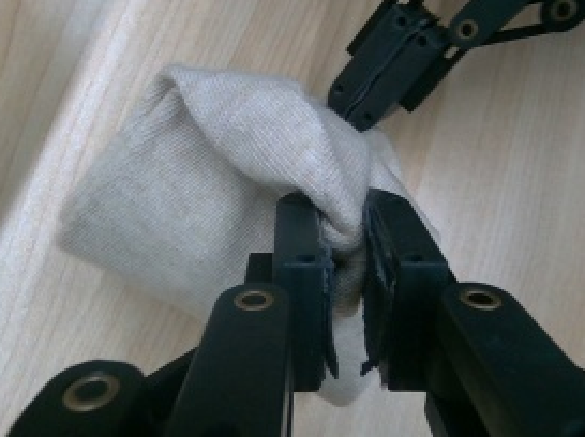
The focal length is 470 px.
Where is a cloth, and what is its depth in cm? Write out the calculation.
Location: (228, 142)
Endpoints: (202, 317), (322, 108)
Apparent span = √((322 - 202)² + (317 - 108)²) = 241 px
Physical span ≈ 5.2 cm
Distance = focal length × physical span / apparent span = 470 × 5.2 / 241 = 10.1 cm
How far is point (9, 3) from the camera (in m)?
0.14
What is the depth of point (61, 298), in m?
0.13
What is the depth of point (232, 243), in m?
0.10
